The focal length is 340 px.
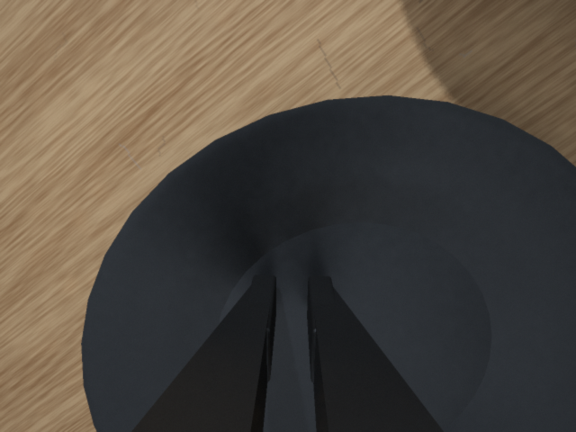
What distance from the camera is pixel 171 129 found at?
11.9 cm

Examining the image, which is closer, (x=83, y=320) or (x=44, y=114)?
(x=44, y=114)

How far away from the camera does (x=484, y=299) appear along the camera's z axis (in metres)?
0.132

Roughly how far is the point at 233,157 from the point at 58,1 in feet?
0.254

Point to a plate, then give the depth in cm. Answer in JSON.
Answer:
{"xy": [391, 237], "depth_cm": 12.6}

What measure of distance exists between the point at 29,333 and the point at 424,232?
162mm

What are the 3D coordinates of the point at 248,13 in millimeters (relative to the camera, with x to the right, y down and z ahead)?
(-13, -66, 111)

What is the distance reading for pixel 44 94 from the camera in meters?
0.116

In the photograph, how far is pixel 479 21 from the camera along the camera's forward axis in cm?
11.1

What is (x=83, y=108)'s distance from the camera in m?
0.118

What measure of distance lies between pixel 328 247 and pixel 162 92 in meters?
0.080

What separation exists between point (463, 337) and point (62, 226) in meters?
0.161

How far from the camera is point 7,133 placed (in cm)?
12.0

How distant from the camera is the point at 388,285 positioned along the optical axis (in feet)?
0.428

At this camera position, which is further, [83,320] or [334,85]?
[83,320]

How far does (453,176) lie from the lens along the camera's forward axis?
0.361ft

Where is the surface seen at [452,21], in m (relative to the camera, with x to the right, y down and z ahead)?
(0.054, -0.064, 0.111)
